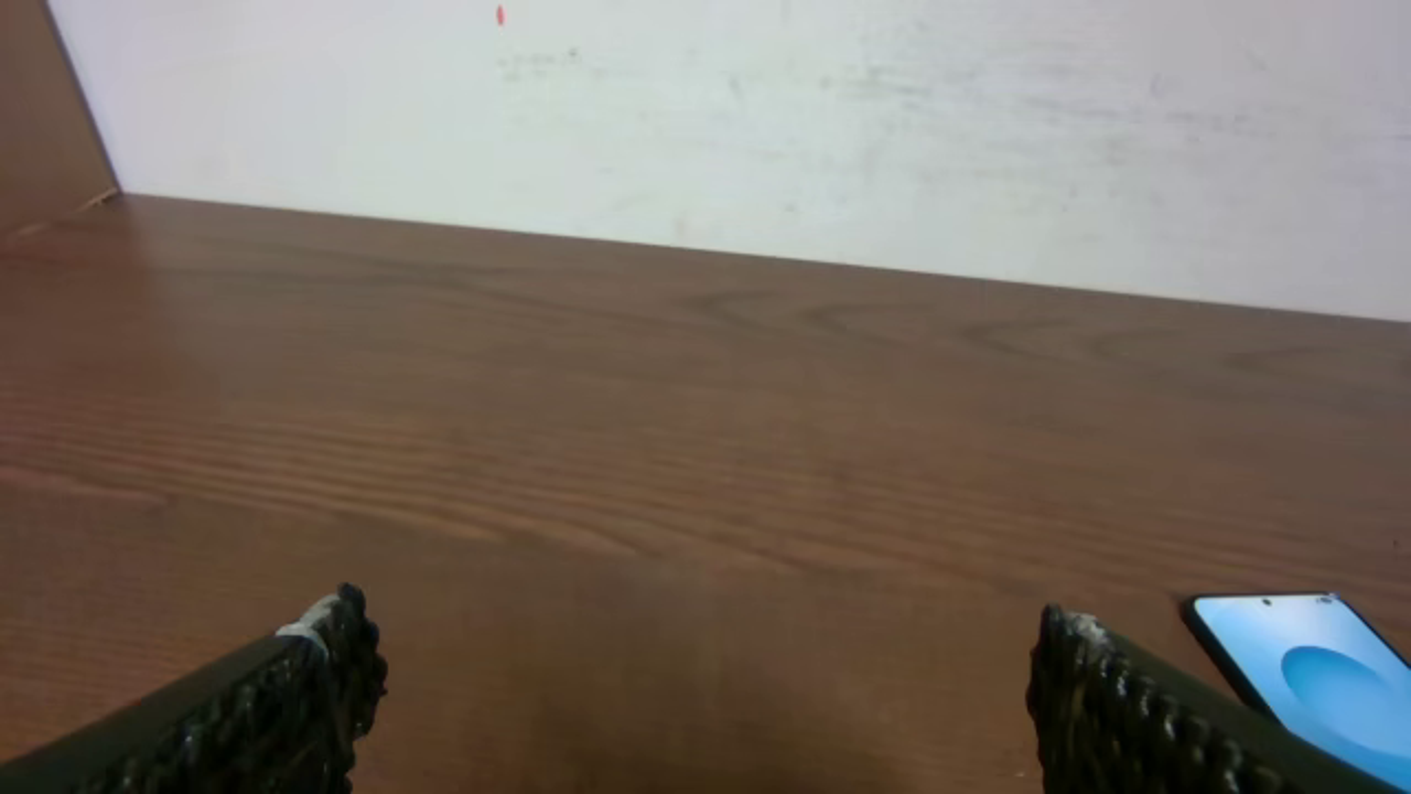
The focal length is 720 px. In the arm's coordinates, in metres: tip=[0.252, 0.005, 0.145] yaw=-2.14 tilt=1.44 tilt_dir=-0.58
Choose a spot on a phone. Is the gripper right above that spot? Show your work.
Phone: at (1310, 664)
Spot straight below the gripper: below the image
Error right in the image ≈ 0.254 m
Error up in the image ≈ 0.120 m
Image right, in the arm's axes = (cos(yaw), sin(yaw)) = (cos(-2.14), sin(-2.14)) = (-0.539, -0.842)
Image up, in the arm's axes = (-sin(yaw), cos(yaw)) = (0.842, -0.539)
Move = error right · image right + error up · image up = 0.254 · (-0.539, -0.842) + 0.120 · (0.842, -0.539) = (-0.036, -0.279) m
New position = tip + move = (0.252, 0.005) + (-0.036, -0.279) = (0.216, -0.274) m
Distance to move = √((-0.036)² + (-0.279)²) = 0.281 m
Lined up (within 0.02 m)? 0.281 ≥ 0.02, so no
